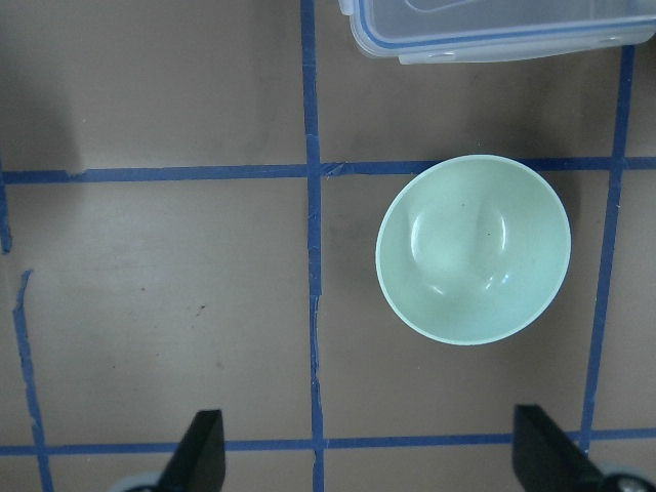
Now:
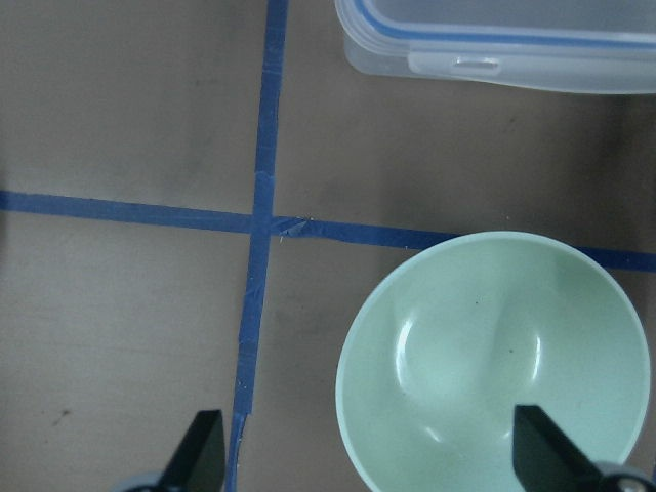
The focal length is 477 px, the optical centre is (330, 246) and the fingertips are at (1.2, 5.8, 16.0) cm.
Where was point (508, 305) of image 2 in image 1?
[483, 204]
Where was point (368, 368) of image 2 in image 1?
[394, 253]
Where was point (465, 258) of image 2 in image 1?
[450, 176]
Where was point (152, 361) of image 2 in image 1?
[253, 268]
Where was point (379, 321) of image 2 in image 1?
[398, 223]
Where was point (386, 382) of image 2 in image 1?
[407, 262]
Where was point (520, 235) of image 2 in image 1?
[481, 157]
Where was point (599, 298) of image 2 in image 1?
[535, 192]
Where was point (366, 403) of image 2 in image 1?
[395, 274]
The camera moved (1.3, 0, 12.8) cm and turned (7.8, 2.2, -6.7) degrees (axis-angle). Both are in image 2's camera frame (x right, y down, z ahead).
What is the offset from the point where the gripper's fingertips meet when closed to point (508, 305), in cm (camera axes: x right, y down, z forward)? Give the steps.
Match in image 1: (483, 204)
Lens distortion: small
With the camera's turn undone = (483, 204) rotated by (-7.8, -2.2, 6.7) degrees = (463, 286)
Shift in x = 463 - 508 = -45 px
Pixels from centre = 463 - 330 = 133 px
Depth = (focal length · move right - pixels from centre · move ahead) / shift = (477 · 1.3 - 133 · 12.8) / (-45) = (620.1 - 1702.4) / (-45) = -1082.3 / (-45) = 24.1 cm
Right of the camera = (x - centre x) · depth / focal length = (508 - 330) · 24.1 / 477 = 9.0 cm
Down from the camera = (y - centre y) · depth / focal length = (305 - 246) · 24.1 / 477 = 3.0 cm
From the fingertips = (right, down, depth) - fingertips = (9.0, 3.0, 24.1) - (1.2, 5.8, 16.0) = (7.8, -2.8, 8.1) cm
Between the fingers? no
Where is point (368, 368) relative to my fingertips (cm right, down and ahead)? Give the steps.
Match in image 1: (394, 253)
Lens distortion: small
With the camera's turn undone = (394, 253) rotated by (-7.8, -2.2, 6.7) degrees = (371, 325)
Shift in y = 325 - 368 = -43 px
Pixels from centre = 325 - 246 = 79 px
Depth = (focal length · move down - pixels from centre · move ahead) / shift = (477 · 0 - 79 · 12.8) / (-43) = (0 - 1011.2) / (-43) = -1011.2 / (-43) = 23.5 cm
Right of the camera = (x - centre x) · depth / focal length = (368 - 330) · 23.5 / 477 = 1.9 cm
Down from the camera = (y - centre y) · depth / focal length = (368 - 246) · 23.5 / 477 = 6.0 cm
From the fingertips = (right, down, depth) - fingertips = (1.9, 6.0, 23.5) - (1.2, 5.8, 16.0) = (0.7, 0.2, 7.5) cm
Between the fingers? no
